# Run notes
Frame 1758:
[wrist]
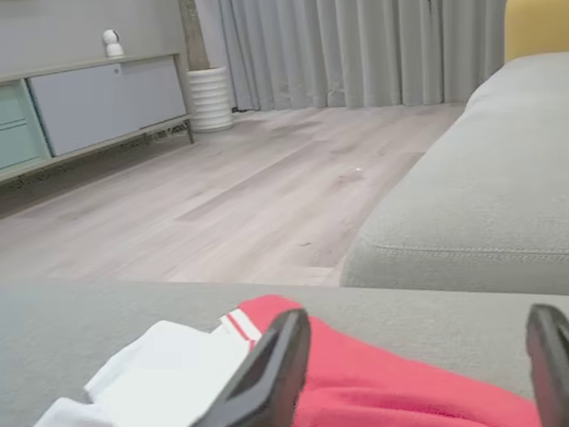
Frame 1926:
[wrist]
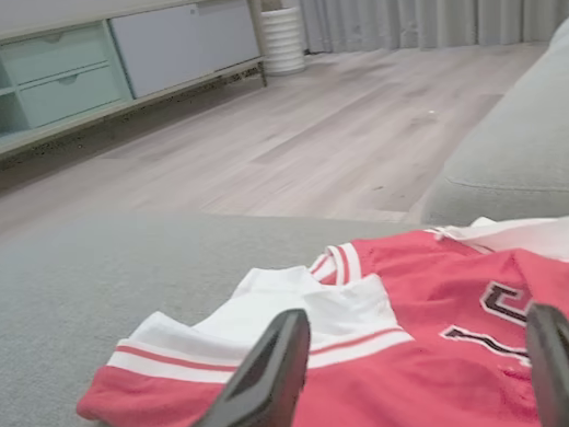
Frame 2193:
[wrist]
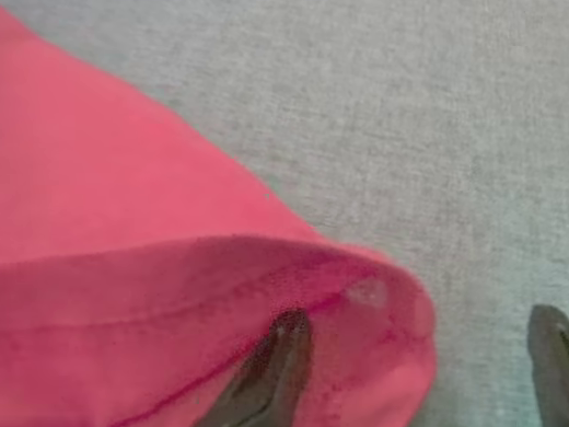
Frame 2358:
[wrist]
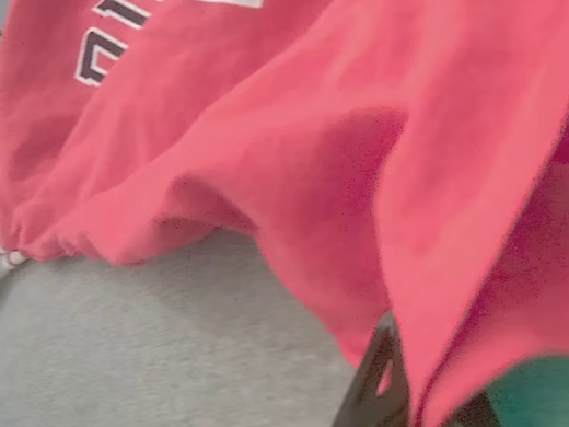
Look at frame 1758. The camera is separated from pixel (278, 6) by 4.03 meters.
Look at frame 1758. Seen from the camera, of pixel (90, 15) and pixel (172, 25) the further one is pixel (172, 25).
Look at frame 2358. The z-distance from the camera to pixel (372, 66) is 0.12 meters.
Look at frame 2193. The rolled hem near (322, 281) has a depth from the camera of 0.10 meters.
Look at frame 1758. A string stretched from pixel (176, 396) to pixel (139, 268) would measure 1.35 meters.
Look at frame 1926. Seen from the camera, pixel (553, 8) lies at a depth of 3.26 meters.
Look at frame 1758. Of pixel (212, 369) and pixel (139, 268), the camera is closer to pixel (212, 369).
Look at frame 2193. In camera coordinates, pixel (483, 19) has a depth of 0.18 meters.
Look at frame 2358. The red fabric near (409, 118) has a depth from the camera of 0.10 meters.
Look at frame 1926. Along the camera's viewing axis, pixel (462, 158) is 0.65 meters out.
